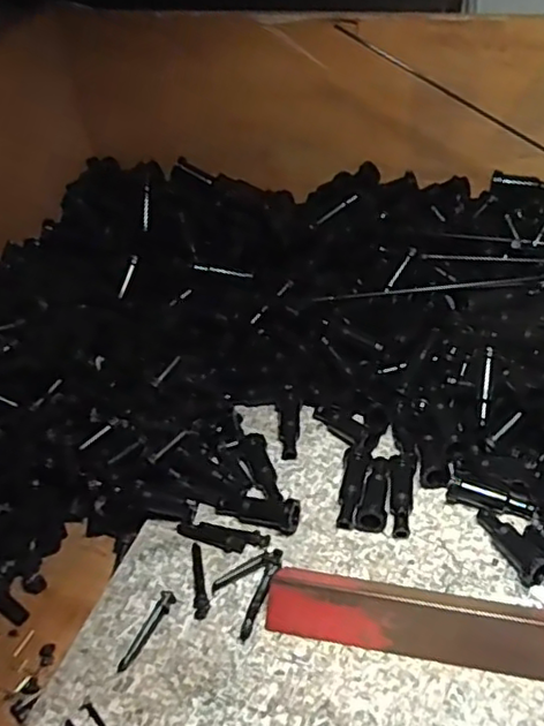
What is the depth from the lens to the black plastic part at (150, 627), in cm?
46.7
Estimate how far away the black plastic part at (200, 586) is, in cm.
49.6
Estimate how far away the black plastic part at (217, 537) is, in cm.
52.3
